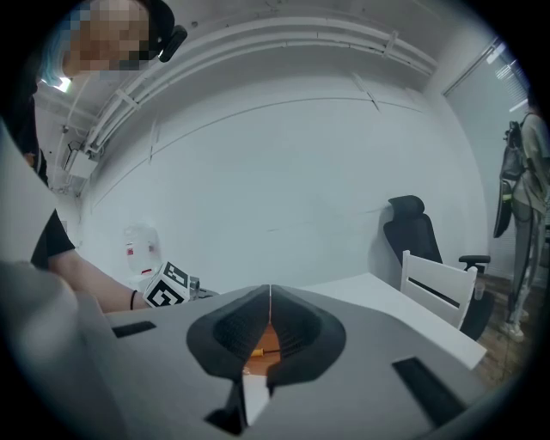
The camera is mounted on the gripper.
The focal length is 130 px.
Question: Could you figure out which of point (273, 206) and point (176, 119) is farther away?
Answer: point (176, 119)

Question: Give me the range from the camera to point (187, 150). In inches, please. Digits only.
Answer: 39.1

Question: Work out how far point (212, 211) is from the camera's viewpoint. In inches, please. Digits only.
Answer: 36.8

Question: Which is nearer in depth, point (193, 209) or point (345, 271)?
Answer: point (345, 271)

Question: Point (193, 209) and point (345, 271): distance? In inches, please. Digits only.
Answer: 49.2

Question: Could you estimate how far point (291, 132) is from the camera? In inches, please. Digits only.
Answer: 35.1

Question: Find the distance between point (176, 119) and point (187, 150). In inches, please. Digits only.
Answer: 24.1

